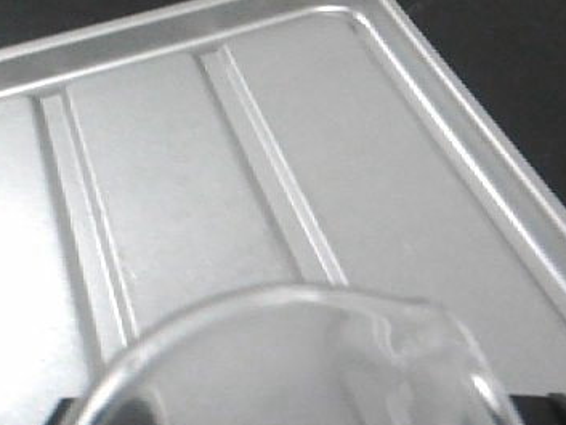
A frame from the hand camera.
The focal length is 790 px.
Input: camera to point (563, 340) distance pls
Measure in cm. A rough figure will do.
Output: 15 cm
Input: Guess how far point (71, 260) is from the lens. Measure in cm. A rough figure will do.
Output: 17 cm
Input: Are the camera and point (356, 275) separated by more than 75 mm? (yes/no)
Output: yes
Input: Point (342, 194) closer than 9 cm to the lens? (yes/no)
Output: no
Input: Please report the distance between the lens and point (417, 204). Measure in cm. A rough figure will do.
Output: 18 cm
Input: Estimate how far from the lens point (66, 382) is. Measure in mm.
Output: 152 mm
